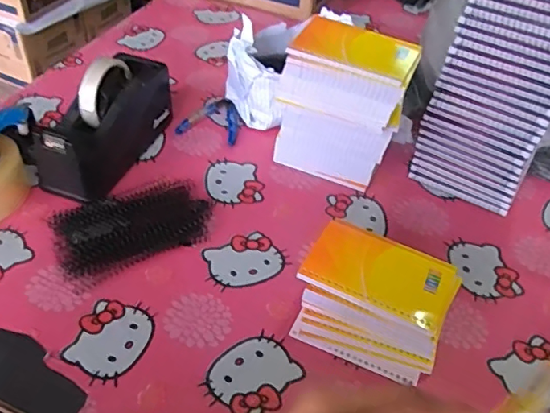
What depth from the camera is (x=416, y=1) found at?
1121mm

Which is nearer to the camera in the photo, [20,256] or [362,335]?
[362,335]

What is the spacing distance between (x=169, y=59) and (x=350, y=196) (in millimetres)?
423

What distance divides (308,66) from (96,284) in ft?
1.07

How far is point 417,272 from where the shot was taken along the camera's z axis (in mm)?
500

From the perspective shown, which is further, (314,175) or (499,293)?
(314,175)

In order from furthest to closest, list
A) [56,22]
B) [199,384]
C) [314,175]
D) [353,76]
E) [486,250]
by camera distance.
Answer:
[56,22] → [314,175] → [486,250] → [353,76] → [199,384]

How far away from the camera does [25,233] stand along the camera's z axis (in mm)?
607

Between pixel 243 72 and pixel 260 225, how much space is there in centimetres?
22.8

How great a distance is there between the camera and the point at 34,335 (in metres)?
0.51

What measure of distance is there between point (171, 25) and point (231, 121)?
363 mm

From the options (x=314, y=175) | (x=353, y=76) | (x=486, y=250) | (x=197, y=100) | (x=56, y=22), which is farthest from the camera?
(x=56, y=22)

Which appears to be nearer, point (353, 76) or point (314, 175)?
point (353, 76)

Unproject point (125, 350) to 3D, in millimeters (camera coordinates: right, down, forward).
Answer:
(-143, 138, 506)

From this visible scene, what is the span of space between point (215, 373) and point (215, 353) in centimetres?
2.2

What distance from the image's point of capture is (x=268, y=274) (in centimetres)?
58.3

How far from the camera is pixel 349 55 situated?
57.7cm

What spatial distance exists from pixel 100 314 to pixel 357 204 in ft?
1.09

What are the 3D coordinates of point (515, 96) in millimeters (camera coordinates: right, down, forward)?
(267, -122, 587)

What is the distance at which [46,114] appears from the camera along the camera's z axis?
2.530 ft

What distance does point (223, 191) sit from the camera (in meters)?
0.68

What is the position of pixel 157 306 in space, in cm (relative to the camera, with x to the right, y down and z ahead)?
(-12.1, 10.2, 54.2)

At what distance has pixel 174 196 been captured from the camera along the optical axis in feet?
2.12
